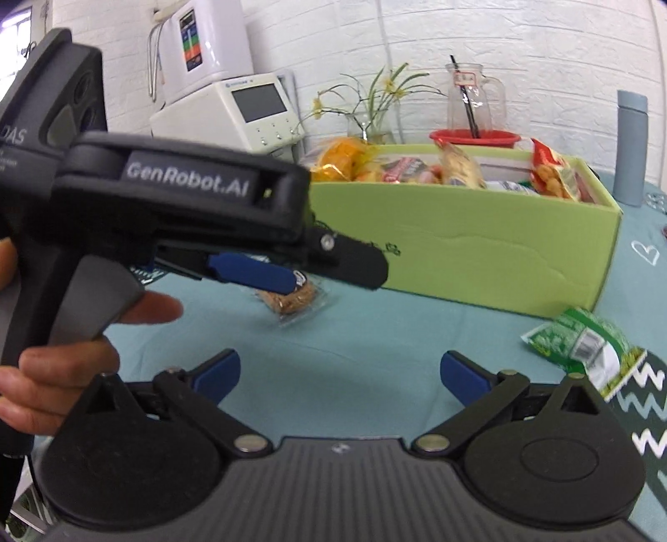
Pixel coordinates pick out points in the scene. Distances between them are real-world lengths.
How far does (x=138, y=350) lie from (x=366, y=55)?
28.92 inches

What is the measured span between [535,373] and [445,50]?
0.648 m

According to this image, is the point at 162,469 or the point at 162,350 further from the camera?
the point at 162,350

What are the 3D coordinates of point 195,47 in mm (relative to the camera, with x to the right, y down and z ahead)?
(-377, -579, 563)

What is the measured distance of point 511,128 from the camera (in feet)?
1.735

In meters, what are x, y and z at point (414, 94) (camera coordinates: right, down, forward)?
(0.158, -0.408, 0.604)

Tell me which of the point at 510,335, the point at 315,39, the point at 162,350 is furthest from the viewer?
the point at 315,39

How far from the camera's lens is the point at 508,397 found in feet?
0.235

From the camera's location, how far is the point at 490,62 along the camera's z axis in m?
0.472

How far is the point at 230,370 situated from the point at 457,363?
0.284 feet

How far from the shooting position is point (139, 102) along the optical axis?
78.3 centimetres

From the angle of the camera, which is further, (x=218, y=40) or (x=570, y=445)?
(x=218, y=40)

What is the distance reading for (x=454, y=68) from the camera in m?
0.463

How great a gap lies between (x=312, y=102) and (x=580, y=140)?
67.1cm

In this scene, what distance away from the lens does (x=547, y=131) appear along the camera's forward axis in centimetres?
48.7

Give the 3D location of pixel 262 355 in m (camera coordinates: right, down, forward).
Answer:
(-0.062, 0.060, 0.225)

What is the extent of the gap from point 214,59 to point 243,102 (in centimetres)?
14.8

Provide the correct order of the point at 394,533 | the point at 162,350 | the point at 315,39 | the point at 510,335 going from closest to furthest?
the point at 394,533 → the point at 510,335 → the point at 162,350 → the point at 315,39

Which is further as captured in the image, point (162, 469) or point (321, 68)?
point (321, 68)

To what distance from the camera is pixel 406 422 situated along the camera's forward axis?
0.160 m

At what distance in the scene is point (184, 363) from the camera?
22.6 centimetres

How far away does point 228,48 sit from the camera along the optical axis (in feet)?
1.951

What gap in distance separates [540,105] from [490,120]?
134 millimetres
